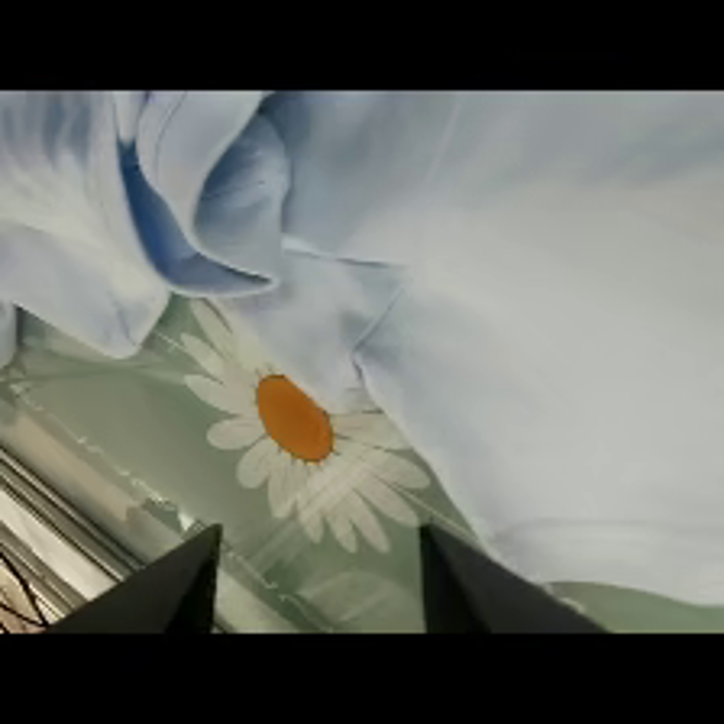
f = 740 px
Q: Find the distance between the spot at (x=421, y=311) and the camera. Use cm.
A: Approximately 22.2 cm.
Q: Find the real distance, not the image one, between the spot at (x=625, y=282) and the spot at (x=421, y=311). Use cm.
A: About 5.9 cm apart.
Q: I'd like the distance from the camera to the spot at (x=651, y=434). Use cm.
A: Maybe 19.9 cm.
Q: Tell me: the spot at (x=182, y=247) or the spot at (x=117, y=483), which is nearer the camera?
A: The spot at (x=182, y=247) is closer to the camera.
